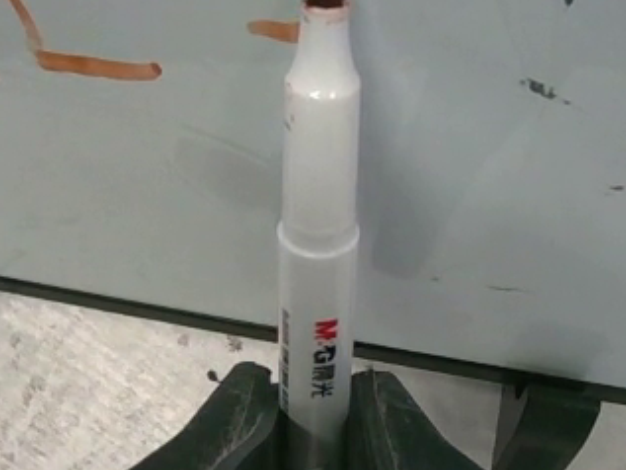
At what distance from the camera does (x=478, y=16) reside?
85 mm

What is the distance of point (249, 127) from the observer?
0.109 meters

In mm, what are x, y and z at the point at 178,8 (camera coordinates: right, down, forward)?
(-14, -24, 93)

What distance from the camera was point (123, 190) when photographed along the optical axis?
0.131 m

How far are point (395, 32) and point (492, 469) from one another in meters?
0.112

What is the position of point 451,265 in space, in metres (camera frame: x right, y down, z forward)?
(0.021, 0.005, 0.130)

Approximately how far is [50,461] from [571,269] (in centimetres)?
12.9

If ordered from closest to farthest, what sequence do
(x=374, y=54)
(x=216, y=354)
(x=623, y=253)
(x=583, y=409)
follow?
(x=374, y=54) → (x=623, y=253) → (x=583, y=409) → (x=216, y=354)

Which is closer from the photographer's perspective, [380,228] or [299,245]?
[299,245]

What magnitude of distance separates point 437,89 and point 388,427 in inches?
1.63

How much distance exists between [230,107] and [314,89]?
0.020 metres

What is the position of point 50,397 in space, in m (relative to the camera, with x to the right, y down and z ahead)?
(-0.060, 0.037, 0.194)

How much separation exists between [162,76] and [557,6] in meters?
0.047

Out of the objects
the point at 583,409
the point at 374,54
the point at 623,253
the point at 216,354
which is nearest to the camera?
the point at 374,54

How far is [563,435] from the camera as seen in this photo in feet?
0.511

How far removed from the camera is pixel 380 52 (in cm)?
9.2

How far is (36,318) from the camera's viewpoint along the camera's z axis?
0.642 feet

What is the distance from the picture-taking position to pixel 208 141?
0.375 ft

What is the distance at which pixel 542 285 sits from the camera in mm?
129

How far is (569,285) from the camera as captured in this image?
0.418ft

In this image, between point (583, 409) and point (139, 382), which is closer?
point (583, 409)

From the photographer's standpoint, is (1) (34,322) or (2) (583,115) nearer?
(2) (583,115)
